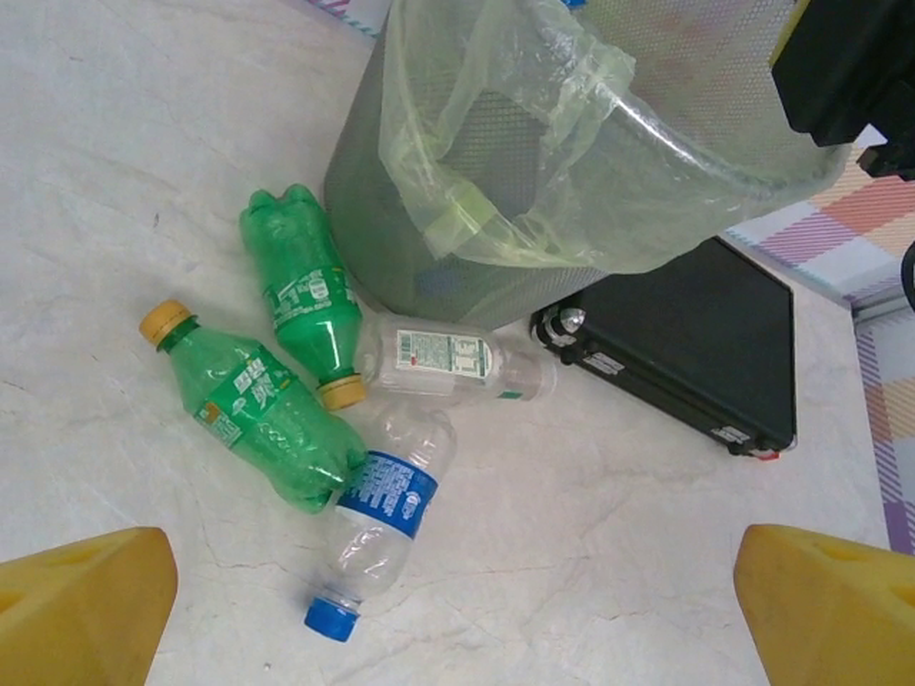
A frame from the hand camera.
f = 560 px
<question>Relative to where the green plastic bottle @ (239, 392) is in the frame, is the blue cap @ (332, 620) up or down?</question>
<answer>down</answer>
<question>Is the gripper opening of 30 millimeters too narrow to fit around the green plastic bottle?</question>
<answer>yes</answer>
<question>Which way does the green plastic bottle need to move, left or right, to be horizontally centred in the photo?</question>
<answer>right</answer>
